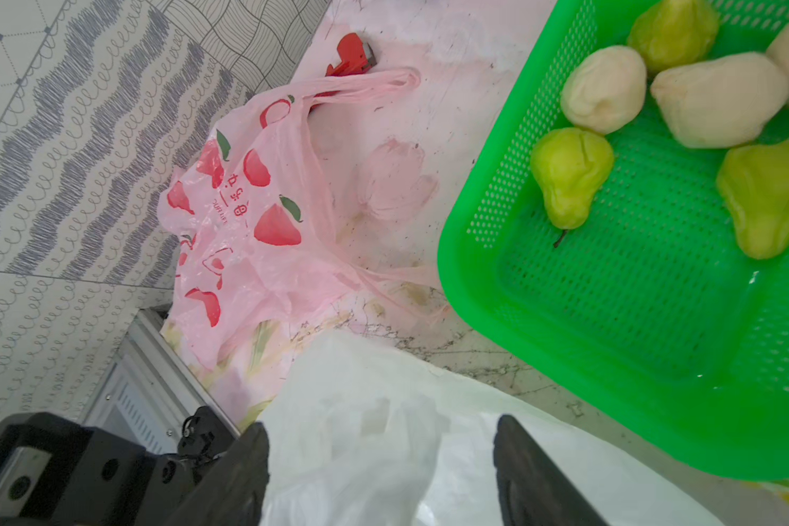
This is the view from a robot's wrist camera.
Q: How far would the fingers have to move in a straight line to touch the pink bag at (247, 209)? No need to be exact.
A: 35 centimetres.
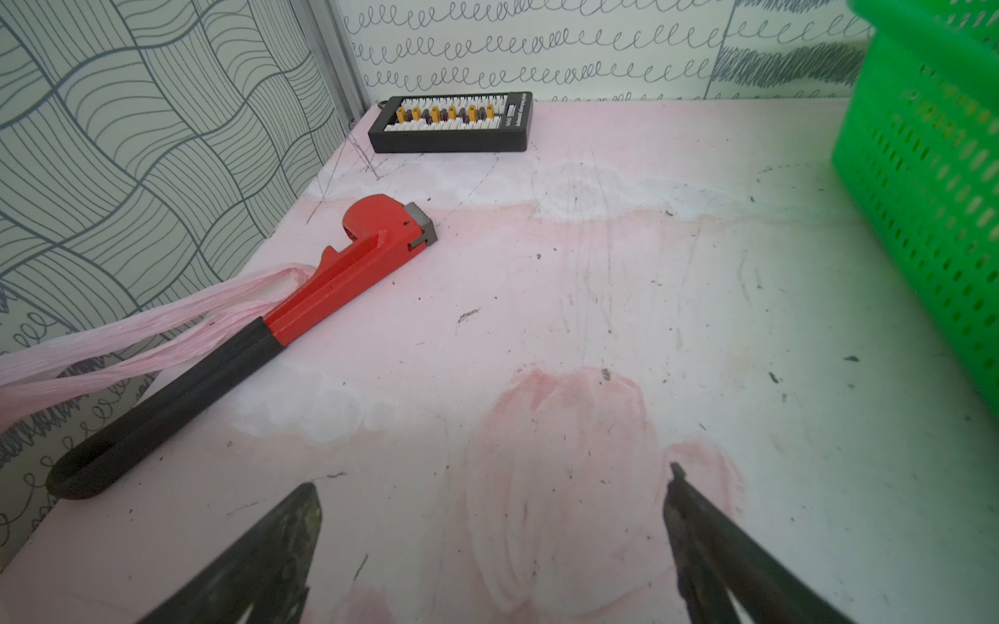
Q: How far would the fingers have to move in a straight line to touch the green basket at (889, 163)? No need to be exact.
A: 27 centimetres.
